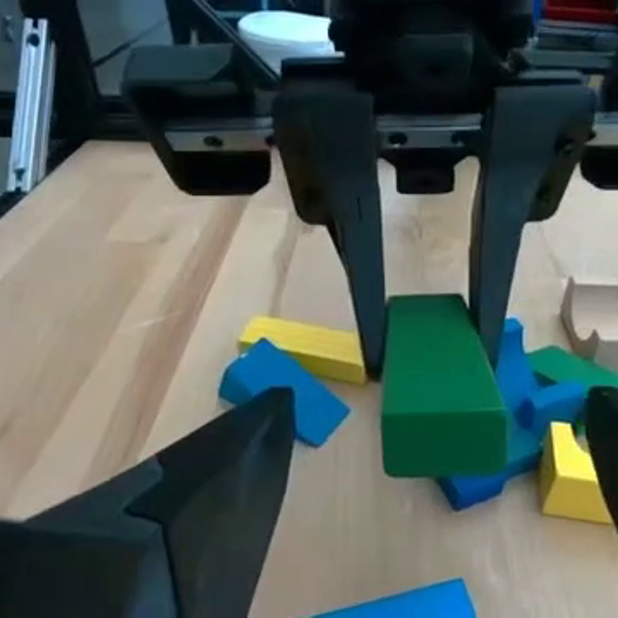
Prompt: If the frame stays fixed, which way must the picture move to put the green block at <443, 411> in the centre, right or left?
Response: left

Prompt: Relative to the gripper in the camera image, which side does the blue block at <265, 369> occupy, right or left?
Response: left

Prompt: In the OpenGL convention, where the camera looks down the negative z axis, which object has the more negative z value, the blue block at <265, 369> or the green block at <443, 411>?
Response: the blue block

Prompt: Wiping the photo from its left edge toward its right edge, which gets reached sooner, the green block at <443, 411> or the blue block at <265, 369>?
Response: the blue block

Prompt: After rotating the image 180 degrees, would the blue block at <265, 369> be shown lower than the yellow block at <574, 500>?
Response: yes

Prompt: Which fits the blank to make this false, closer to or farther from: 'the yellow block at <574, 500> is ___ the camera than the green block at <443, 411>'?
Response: closer to

